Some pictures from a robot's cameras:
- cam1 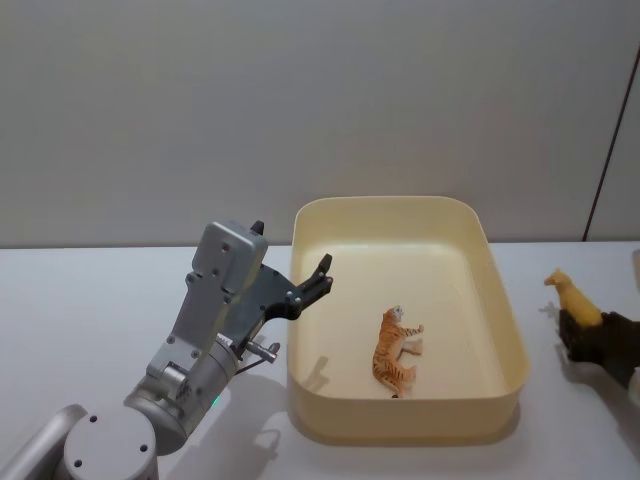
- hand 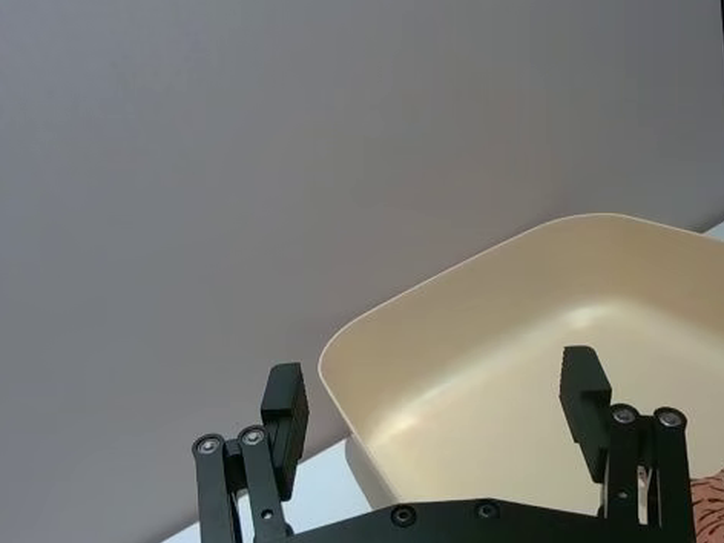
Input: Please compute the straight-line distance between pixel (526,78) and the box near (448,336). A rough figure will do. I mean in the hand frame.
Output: Best guess: 19 cm.
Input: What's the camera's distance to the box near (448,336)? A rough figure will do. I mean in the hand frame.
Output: 42 cm or so.
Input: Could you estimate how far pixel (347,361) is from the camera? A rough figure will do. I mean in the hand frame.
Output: Estimated at 39 cm.
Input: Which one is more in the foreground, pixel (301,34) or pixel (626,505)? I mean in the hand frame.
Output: Pixel (626,505) is nearer.
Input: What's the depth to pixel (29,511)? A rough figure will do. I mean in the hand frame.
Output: 35 cm.
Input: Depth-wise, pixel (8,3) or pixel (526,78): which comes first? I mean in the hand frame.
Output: That's pixel (8,3).
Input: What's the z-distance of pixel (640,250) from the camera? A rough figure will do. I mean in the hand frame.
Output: About 41 cm.
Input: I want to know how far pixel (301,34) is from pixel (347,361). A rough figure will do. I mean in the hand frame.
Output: 20 cm
